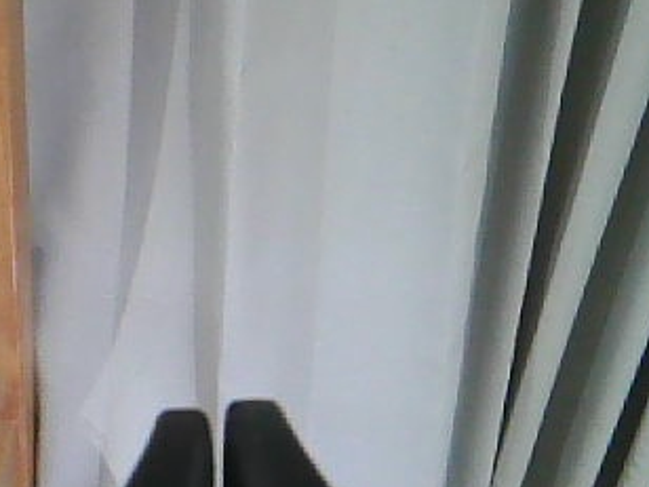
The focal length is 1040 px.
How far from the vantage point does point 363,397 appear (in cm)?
101.6

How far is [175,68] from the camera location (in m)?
0.88

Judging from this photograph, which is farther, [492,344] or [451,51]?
[492,344]

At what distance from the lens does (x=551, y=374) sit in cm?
117.7

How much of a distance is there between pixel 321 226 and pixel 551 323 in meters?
0.33

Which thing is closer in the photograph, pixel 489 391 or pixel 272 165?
pixel 272 165

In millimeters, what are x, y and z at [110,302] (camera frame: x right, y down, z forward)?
(-199, 56, 962)

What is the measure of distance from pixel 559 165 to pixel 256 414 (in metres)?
0.99

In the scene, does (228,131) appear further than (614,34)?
No

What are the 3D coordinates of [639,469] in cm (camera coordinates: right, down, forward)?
(35.4, 25.6, 125.0)

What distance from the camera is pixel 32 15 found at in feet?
2.77

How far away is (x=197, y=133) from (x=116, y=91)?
0.09m

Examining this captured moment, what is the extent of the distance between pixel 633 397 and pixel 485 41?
536 mm

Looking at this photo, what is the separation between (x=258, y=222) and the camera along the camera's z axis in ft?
2.95

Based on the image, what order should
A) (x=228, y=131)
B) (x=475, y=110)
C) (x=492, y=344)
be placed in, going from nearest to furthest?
(x=228, y=131)
(x=475, y=110)
(x=492, y=344)

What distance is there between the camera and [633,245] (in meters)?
1.13

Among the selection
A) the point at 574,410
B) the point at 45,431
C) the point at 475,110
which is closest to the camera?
the point at 475,110

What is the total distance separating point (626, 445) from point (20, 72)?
84.2cm

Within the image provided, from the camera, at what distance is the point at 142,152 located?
92.2cm

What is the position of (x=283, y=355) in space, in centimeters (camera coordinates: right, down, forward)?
(-3.8, 10.4, 97.5)

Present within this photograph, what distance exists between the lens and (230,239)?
2.904ft

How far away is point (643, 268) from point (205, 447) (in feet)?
3.52

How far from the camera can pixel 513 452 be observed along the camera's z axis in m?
1.23
